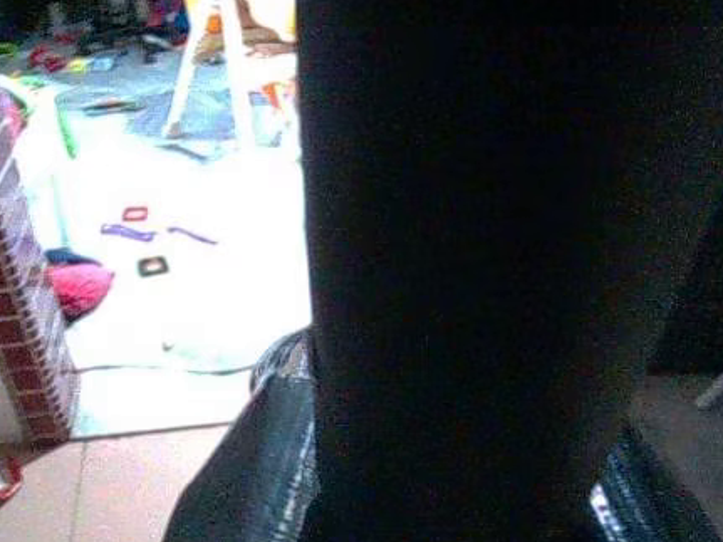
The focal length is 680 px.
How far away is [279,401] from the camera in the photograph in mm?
68

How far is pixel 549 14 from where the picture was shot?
5.0 centimetres

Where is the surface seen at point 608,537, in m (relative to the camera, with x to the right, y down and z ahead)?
(0.022, 0.024, 0.060)

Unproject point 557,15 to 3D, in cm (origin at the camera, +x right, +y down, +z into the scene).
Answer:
(1.4, -1.8, 5.0)

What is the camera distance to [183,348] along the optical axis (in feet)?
4.514

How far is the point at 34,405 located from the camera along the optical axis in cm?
109.8

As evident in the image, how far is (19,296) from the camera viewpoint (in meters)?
0.990

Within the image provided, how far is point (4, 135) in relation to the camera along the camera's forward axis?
3.300ft

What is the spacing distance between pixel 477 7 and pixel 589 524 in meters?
0.045

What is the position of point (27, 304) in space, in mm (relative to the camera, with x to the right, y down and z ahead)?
(-502, 50, 1012)

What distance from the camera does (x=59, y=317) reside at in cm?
119.6

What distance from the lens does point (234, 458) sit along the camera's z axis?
0.065m

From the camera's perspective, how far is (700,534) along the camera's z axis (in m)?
0.063
